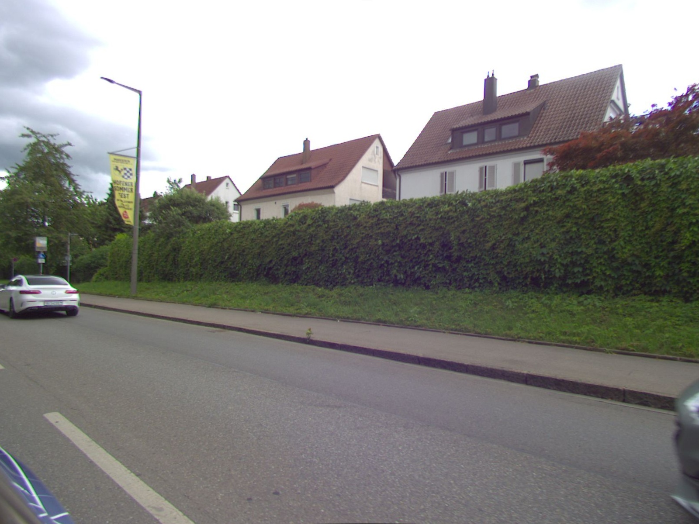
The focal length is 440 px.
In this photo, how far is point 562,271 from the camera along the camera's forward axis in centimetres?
1011

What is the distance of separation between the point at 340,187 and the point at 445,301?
21874mm

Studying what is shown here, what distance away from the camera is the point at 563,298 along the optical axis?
32.4 feet

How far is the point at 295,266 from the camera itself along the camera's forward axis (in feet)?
58.8

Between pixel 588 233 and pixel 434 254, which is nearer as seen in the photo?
pixel 588 233

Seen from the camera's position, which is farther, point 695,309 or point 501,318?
point 501,318

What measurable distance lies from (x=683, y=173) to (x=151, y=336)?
12.3 meters

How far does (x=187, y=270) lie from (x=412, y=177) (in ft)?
46.5

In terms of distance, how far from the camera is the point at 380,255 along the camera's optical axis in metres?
14.3

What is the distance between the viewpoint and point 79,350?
8670 mm

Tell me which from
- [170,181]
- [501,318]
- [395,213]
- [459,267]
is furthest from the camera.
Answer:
[170,181]

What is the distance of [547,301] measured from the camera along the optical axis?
9857 millimetres

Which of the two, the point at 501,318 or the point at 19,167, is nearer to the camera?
the point at 501,318

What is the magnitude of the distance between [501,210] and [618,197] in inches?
109

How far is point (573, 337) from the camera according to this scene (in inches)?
323

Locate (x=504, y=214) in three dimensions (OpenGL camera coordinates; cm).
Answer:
(409, 122, -1130)

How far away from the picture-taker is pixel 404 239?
44.7 ft

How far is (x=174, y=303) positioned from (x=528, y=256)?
15.3 m

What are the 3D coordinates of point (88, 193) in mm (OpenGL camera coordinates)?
(-26430, 6774, -45556)

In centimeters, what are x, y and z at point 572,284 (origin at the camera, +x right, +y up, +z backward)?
(533, -53, -1015)

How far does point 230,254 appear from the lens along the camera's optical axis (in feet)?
69.1

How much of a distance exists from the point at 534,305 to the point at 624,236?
7.83 ft

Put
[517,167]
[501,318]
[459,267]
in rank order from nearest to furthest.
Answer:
[501,318] → [459,267] → [517,167]
